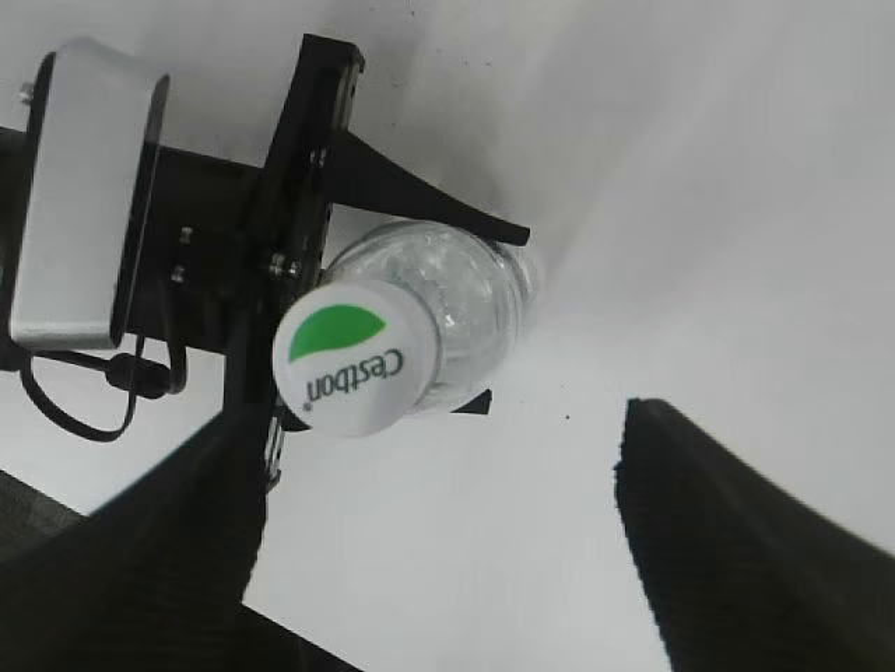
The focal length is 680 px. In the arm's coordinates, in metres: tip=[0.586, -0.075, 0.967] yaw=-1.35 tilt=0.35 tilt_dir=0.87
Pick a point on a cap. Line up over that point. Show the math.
Cap: pixel (351, 357)
Where the gripper would land: (509, 338)
Gap right in the picture ~ -0.024 m
Gap up in the picture ~ 0.012 m (measured in the arm's xy plane; from this camera angle, the point appears below the landing spot)
Picture right, in the arm's axes = (cos(yaw), sin(yaw)) = (cos(-1.35), sin(-1.35)) = (0.219, -0.976)
Picture up, in the arm's axes = (-sin(yaw), cos(yaw)) = (0.976, 0.219)
Move = gap right * picture right + gap up * picture up = -0.024 * (0.219, -0.976) + 0.012 * (0.976, 0.219) = (0.006, 0.026) m
Target = tip + move = (0.586, -0.075) + (0.006, 0.026) = (0.592, -0.049) m
Length of the move = sqrt(0.006**2 + 0.026**2) = 0.027 m
Lined up to begin with (within 0.02 m)? 0.027 >= 0.02, so no
